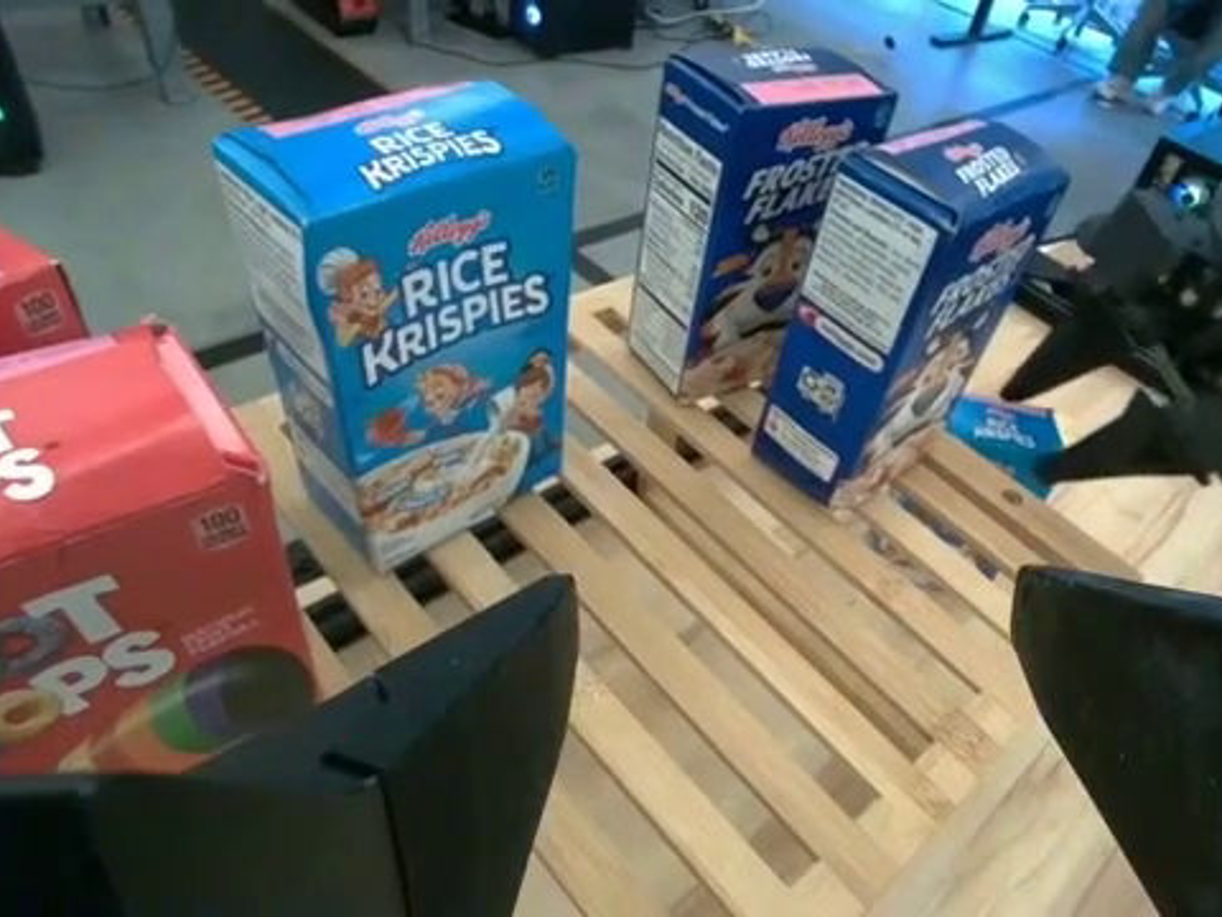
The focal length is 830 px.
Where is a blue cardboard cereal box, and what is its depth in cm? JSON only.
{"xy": [945, 199], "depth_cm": 22.0}
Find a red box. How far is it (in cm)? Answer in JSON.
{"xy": [103, 650], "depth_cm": 11.8}
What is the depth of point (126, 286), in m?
1.69
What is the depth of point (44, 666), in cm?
11.3
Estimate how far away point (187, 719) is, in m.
0.14
